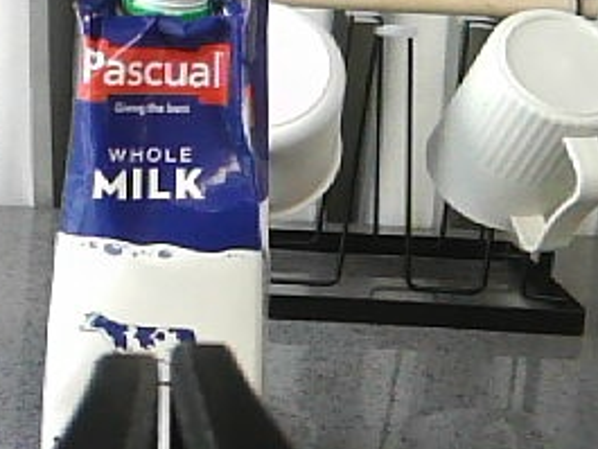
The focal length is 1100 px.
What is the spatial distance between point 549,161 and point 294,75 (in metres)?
0.13

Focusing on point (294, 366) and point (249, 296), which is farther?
point (294, 366)

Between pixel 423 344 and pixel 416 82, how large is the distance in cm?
20.7

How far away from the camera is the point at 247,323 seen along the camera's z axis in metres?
0.35

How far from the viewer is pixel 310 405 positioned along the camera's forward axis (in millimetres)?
500

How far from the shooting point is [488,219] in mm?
609

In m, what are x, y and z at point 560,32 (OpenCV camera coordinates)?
(0.131, -0.097, 0.570)

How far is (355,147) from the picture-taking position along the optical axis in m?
0.74

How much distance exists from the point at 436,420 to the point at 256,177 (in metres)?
0.19

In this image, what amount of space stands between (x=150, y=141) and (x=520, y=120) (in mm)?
260

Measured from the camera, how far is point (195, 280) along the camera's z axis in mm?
344

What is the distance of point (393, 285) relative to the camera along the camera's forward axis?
2.100 ft

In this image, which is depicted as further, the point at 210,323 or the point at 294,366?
the point at 294,366

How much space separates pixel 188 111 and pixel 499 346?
294mm

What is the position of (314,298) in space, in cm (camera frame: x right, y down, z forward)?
(0.8, 4.0, 60.1)

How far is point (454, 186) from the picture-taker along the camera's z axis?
0.60m

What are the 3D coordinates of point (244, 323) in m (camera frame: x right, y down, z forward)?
(-0.017, 0.031, 0.350)

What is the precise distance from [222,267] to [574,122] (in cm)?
25.5

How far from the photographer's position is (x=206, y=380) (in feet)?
0.36

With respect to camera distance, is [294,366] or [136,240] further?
[294,366]

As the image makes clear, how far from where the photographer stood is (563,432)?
1.634 ft
